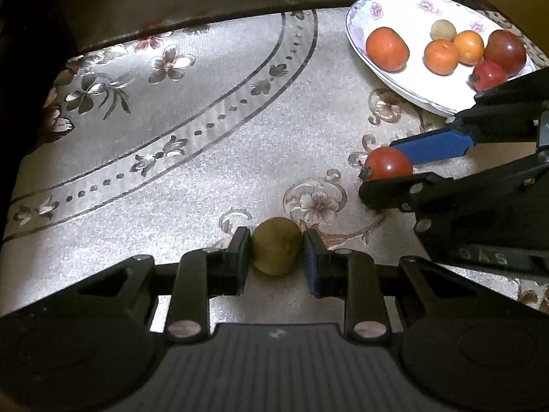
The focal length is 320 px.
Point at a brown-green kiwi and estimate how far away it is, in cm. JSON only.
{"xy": [276, 246], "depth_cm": 13.5}
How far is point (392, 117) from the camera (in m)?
0.218
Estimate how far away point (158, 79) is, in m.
0.245
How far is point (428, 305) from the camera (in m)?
0.065
